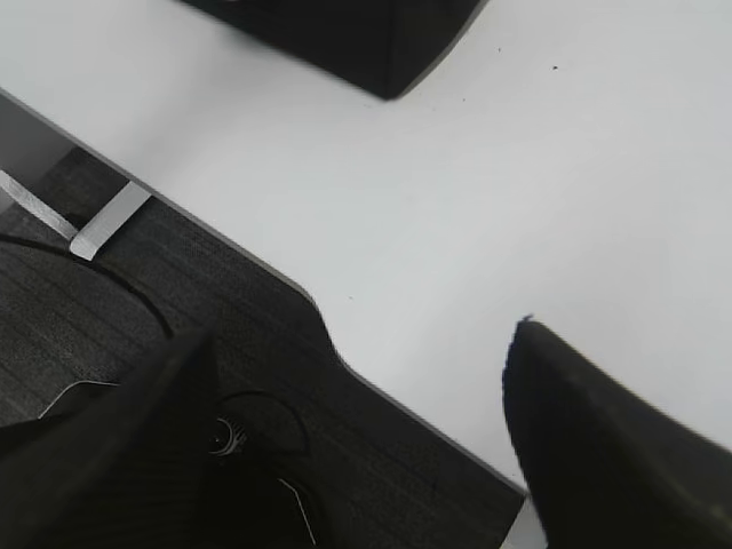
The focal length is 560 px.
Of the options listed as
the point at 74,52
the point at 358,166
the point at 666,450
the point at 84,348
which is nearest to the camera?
the point at 666,450

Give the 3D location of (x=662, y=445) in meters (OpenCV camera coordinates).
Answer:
(0.039, 0.025, 0.075)

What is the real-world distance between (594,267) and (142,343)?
86.0 cm

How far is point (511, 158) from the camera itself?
1.225ft

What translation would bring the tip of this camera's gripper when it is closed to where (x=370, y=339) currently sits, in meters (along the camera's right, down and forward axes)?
(0.002, 0.024, 0.201)

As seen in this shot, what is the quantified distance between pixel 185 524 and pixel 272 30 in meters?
0.365

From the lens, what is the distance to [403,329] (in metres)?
0.324

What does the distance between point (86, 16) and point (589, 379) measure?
48.2 centimetres

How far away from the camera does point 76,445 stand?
0.076 m

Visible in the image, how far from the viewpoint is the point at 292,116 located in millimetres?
395

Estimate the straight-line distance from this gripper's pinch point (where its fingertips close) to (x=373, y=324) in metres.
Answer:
0.206

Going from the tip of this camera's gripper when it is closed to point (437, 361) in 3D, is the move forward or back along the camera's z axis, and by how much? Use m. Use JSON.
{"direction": "forward", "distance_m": 0.194}

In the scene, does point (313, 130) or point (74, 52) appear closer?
point (313, 130)

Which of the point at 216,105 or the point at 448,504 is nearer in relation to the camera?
the point at 216,105

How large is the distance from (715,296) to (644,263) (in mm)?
42

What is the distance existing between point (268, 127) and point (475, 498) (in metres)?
0.722

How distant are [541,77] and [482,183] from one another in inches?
3.98

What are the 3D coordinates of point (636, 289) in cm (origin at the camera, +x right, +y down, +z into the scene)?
(15.7, 2.1, 33.0)

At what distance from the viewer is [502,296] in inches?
13.03

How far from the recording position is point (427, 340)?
0.321 metres

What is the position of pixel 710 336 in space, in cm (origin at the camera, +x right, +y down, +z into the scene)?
(19.1, 4.6, 31.7)

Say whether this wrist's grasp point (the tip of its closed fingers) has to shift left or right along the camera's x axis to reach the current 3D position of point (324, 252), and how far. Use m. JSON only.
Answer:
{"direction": "left", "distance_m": 0.026}

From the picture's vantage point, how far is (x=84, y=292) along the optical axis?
1.042m

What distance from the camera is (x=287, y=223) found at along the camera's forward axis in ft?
1.173

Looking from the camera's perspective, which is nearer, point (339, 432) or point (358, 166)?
point (358, 166)

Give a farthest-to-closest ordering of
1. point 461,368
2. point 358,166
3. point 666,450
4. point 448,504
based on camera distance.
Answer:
point 448,504 > point 358,166 > point 461,368 > point 666,450

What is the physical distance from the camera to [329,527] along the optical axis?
87.2 cm
